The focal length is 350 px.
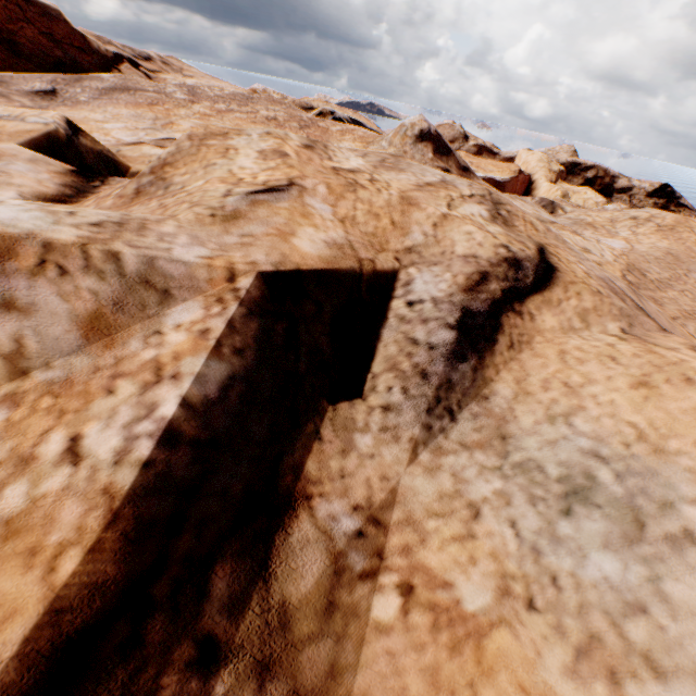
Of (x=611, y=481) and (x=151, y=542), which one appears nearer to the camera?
(x=151, y=542)

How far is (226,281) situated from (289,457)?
6.33 feet

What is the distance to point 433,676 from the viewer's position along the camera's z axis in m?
2.73

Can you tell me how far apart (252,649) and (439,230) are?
565 cm

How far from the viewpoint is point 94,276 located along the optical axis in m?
3.29

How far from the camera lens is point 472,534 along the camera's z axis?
11.6ft

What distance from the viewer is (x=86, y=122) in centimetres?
1429

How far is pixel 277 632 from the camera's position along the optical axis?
250cm

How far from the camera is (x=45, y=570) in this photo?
1.88 meters

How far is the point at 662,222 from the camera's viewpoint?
12.5 metres

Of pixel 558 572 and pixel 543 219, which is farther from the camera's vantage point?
pixel 543 219

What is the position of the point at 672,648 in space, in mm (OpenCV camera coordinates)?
(2501, 2317, 2682)

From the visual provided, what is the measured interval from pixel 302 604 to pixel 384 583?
0.82m

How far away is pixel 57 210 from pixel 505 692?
614 cm

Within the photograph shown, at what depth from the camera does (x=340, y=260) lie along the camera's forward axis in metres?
4.65

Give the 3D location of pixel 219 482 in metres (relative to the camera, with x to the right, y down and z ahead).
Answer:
(-1.00, 1.04, 2.69)

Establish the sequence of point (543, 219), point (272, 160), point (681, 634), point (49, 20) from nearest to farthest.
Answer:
1. point (681, 634)
2. point (272, 160)
3. point (543, 219)
4. point (49, 20)

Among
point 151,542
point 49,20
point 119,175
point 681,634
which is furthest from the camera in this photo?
point 49,20

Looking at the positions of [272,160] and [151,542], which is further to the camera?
[272,160]

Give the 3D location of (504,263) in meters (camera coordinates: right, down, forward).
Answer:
(2.38, -1.29, 5.32)

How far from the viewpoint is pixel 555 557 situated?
3303 mm

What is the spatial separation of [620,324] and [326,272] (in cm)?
446

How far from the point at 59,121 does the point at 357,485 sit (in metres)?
11.9
